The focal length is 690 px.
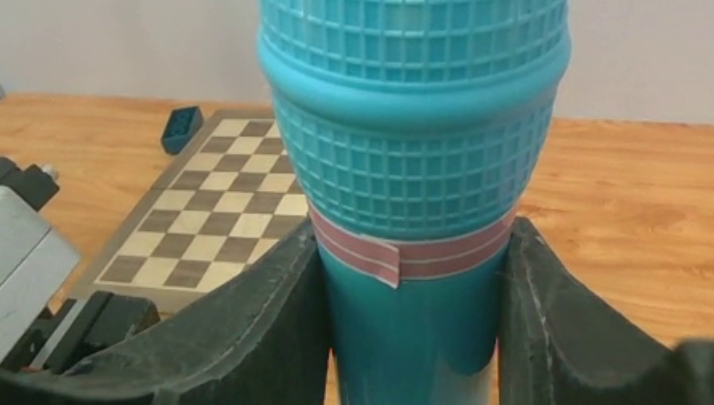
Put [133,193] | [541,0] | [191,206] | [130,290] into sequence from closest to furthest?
[541,0], [130,290], [191,206], [133,193]

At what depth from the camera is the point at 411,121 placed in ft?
0.269

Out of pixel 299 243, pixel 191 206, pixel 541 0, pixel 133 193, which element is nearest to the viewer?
pixel 541 0

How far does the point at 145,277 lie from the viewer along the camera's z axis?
23.41 inches

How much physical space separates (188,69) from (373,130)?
2.622 feet

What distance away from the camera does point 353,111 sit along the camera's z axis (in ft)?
0.272

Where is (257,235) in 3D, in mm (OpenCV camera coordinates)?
(-83, 27, 605)

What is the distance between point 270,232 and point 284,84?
52.1cm

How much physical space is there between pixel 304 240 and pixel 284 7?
48 mm

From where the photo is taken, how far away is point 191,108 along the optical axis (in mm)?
810

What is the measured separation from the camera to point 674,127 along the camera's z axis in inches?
25.13

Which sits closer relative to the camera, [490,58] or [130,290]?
[490,58]

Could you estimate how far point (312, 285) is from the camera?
106mm

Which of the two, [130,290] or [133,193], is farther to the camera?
[133,193]

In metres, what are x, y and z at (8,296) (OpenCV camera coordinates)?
(-0.068, 0.018, 0.146)

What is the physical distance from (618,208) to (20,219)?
512 millimetres

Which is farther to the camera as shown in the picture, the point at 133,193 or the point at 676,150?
the point at 133,193

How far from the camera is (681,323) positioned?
471mm

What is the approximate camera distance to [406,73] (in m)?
0.079

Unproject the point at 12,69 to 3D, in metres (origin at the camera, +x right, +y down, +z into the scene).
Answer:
(-0.458, -0.179, 0.962)

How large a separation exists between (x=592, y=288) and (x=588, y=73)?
0.240m

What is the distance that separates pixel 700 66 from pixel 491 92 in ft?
2.011

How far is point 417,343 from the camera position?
0.083 m
